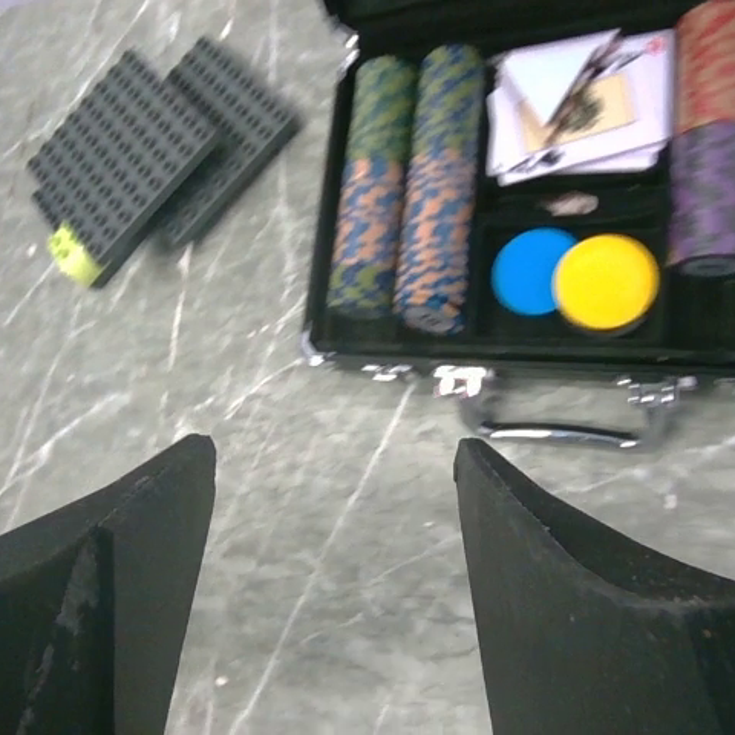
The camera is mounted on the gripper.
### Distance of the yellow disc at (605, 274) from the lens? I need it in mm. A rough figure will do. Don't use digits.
three hundred forty-eight millimetres

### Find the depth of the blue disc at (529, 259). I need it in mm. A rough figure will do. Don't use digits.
three hundred seventy-seven millimetres

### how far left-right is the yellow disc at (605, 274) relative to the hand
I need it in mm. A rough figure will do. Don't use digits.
right one hundred thirty-five millimetres

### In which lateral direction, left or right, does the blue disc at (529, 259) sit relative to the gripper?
right

